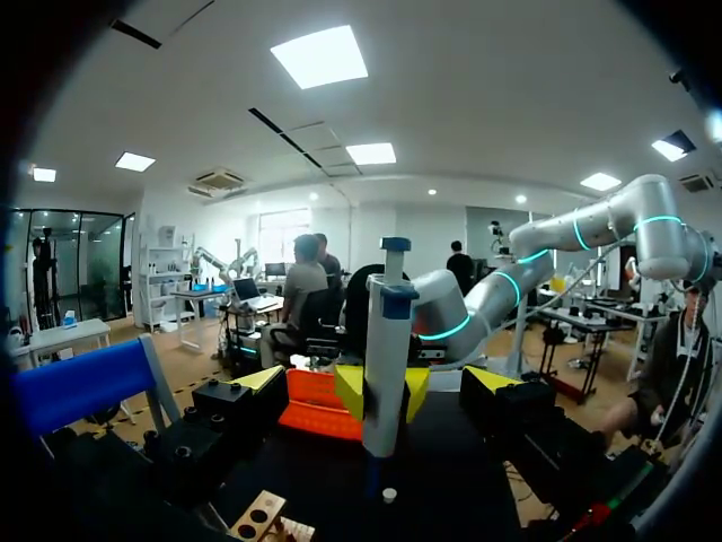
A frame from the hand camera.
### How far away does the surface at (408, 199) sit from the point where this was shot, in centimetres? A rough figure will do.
477 centimetres

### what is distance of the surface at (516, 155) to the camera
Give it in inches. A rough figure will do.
96 inches

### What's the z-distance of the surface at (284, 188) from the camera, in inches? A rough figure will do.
153 inches

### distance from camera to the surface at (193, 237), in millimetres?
3856 millimetres

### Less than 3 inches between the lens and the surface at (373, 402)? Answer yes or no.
No

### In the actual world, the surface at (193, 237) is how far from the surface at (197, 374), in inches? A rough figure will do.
131 inches

